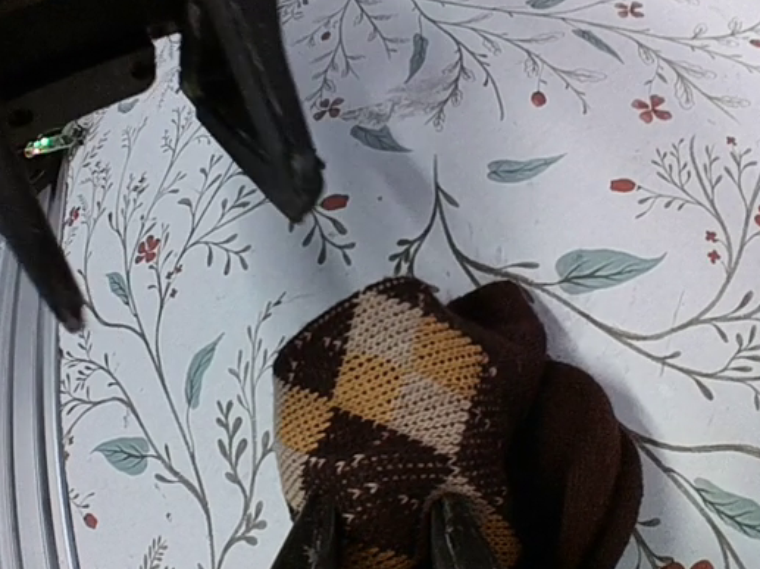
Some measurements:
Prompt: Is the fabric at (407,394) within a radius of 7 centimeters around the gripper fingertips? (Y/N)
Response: Y.

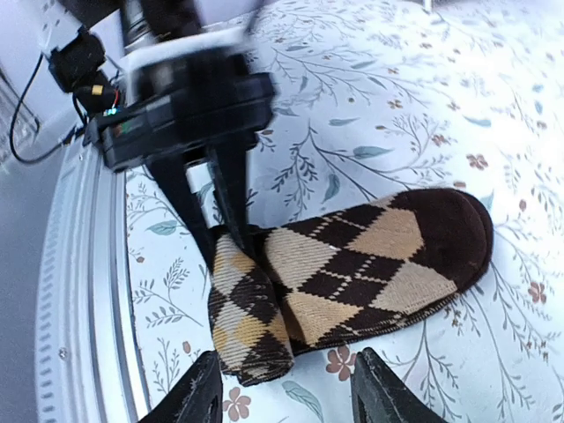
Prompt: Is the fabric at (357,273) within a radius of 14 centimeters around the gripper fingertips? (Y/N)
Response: Y.

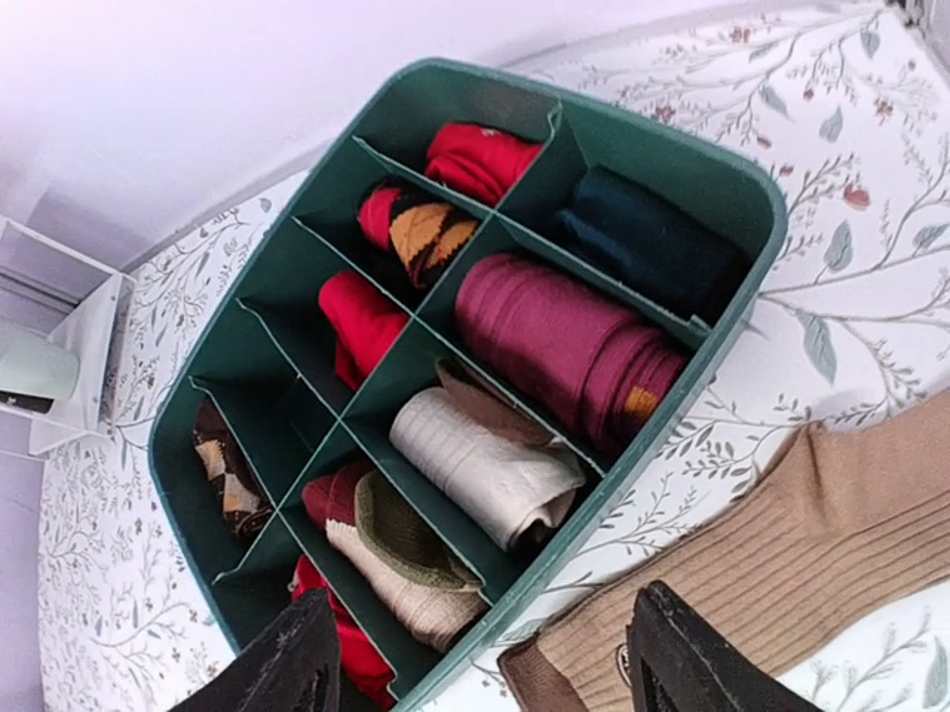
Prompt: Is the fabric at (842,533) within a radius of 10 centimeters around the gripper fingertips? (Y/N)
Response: N.

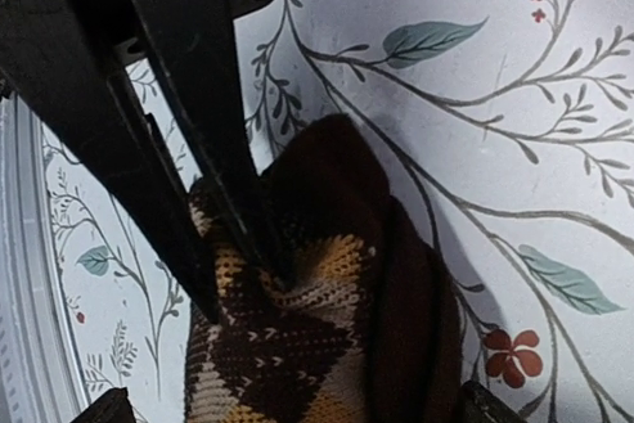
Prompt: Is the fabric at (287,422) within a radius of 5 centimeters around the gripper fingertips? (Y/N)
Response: Y.

